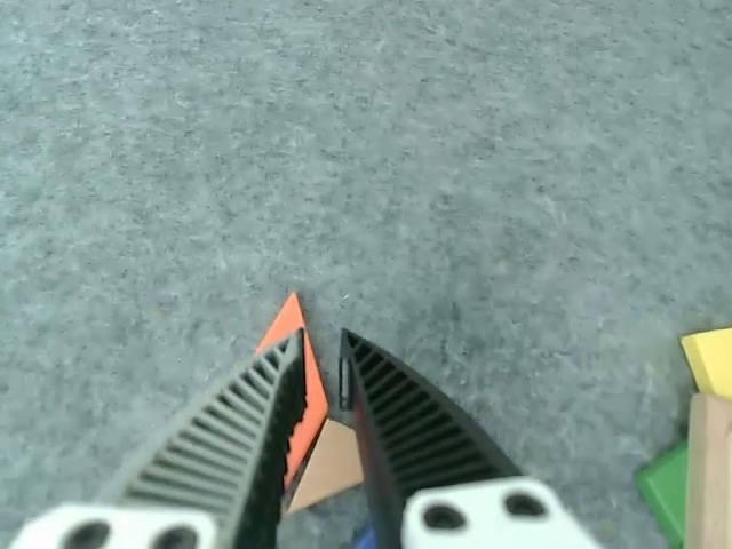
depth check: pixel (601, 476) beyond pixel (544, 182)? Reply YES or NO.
NO
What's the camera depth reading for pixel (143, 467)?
8.3 cm
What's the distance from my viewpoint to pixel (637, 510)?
19.6 cm
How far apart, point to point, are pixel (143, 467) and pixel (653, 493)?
18.6 cm
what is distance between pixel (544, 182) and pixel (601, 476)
13.3 cm
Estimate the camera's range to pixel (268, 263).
21.5 cm
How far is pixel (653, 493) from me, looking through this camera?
19.2 cm
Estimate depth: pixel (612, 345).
22.1 cm
